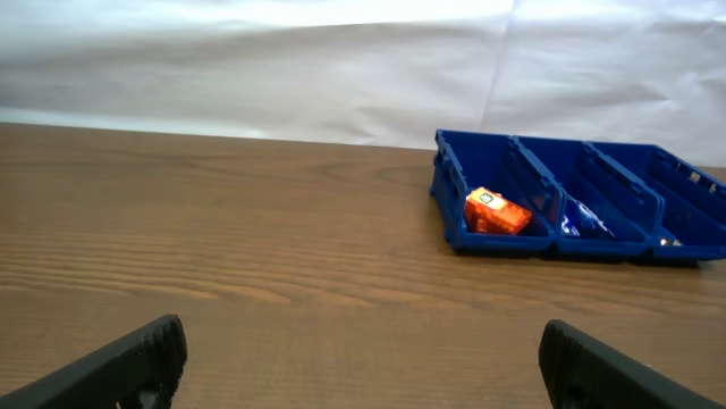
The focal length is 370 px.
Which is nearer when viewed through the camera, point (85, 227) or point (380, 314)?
point (380, 314)

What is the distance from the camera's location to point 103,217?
1.311 ft

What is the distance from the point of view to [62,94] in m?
0.565

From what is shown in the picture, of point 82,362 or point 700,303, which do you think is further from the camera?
point 700,303

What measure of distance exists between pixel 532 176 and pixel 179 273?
0.371m

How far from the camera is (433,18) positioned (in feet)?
1.627

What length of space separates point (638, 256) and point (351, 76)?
1.370 ft

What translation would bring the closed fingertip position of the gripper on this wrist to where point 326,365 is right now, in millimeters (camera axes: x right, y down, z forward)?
(-22, 82, 175)

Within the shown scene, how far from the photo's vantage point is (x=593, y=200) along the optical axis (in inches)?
17.19

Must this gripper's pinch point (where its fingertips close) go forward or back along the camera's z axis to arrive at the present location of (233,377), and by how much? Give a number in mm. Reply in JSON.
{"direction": "forward", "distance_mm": 161}

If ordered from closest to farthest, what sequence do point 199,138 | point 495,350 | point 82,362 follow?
point 82,362 → point 495,350 → point 199,138

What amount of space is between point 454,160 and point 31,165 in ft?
1.781

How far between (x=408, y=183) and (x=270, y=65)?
0.264 meters

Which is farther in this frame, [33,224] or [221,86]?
[221,86]

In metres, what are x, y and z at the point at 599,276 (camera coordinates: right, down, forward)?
(0.251, 0.073, 0.374)

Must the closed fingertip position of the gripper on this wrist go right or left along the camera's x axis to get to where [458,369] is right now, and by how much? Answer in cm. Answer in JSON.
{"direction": "right", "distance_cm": 7.8}

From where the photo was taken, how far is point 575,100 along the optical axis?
556 millimetres

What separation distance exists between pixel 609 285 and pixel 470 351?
7.18 inches

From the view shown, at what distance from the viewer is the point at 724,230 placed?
374 millimetres

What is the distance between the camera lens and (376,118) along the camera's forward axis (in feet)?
1.880

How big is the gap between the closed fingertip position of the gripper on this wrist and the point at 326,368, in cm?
19.2

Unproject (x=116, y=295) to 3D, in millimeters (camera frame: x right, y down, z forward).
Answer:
(-203, 77, 311)

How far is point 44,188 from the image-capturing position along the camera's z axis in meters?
0.441

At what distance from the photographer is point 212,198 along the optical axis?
44.8cm

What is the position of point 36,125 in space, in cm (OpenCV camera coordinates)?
(-51.6, -13.0, 59.1)

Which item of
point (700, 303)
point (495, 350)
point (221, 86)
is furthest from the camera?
point (221, 86)

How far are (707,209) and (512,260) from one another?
0.221m
